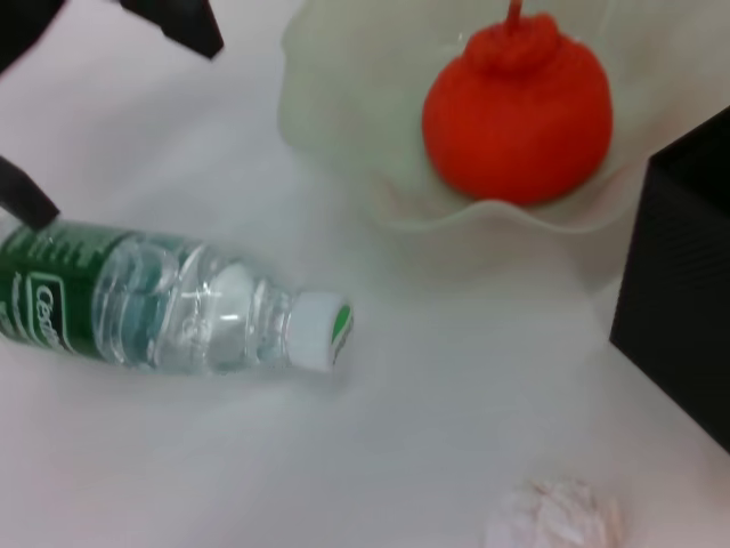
Report the depth value at the spot at (x=324, y=377). Use centimeters. Answer in a sentence.
That's 30.3 cm.

Report the depth value at the spot at (x=102, y=449). Use centimeters. Answer in a sentence.
That's 30.3 cm.

Report the depth value at the spot at (x=295, y=48). Use centimeters. Answer in a sentence.
That's 34.1 cm.

Report the depth value at the spot at (x=675, y=387). Use centimeters. Answer in a sentence.
That's 26.1 cm.

Report the depth value at the spot at (x=691, y=311). Use centimeters. Answer in a sentence.
That's 22.1 cm.

Report the depth value at the spot at (x=134, y=529). Use centimeters. Answer in a sentence.
That's 28.0 cm.

